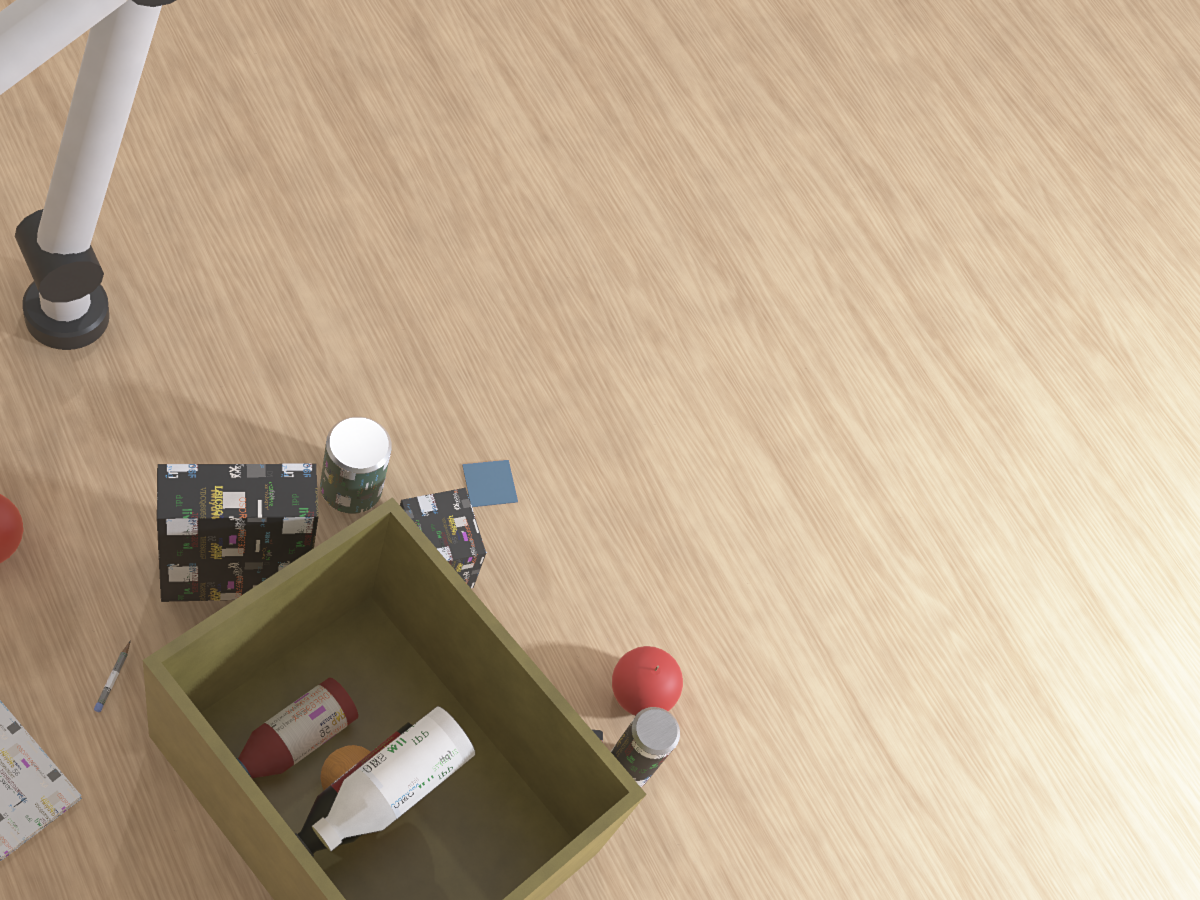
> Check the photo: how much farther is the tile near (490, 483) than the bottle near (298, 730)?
0.26 m
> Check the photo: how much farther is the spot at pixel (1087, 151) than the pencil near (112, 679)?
0.75 m
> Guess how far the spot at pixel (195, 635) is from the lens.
1.48 m
